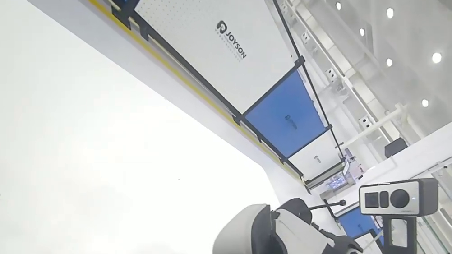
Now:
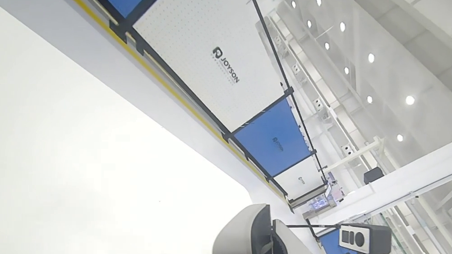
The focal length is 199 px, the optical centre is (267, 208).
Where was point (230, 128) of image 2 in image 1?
[241, 109]
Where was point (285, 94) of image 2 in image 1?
[296, 65]
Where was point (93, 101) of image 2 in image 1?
[104, 80]
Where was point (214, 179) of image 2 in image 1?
[229, 158]
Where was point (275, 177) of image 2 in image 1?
[290, 158]
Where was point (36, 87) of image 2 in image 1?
[48, 67]
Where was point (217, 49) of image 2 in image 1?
[221, 24]
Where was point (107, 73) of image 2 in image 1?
[115, 63]
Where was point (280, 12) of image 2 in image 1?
out of view
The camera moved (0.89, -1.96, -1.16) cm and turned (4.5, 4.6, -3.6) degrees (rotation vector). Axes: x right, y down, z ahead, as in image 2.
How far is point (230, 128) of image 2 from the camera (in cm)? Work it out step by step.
Match in image 1: (241, 109)
Lens distortion: small
Without the rotation = (241, 109) rotated by (-4.5, -4.6, 3.6) degrees = (231, 125)
Parallax in y = 125 - 128 = -3 px, too small to triangulate
Estimated depth: about 192.9 cm
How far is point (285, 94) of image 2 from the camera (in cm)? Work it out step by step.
Match in image 1: (296, 65)
Lens distortion: small
Without the rotation = (296, 65) rotated by (-4.5, -4.6, 3.6) degrees = (287, 90)
Parallax in y = 90 - 94 = -4 px, too small to triangulate
Estimated depth: about 177.4 cm
